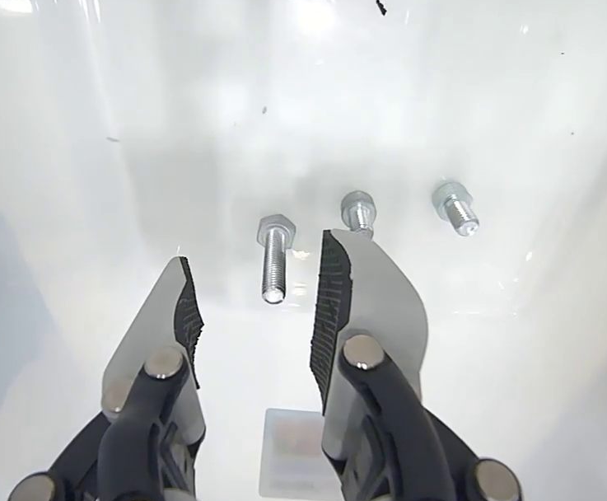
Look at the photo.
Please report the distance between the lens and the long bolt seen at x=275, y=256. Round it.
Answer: That's 14 centimeters.
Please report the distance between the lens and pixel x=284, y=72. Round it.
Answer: That's 12 centimeters.
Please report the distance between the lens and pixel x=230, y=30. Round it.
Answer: That's 12 centimeters.
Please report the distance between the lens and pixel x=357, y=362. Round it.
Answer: That's 8 centimeters.
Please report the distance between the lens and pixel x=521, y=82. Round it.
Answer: That's 12 centimeters.
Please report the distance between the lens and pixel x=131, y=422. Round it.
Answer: That's 7 centimeters.
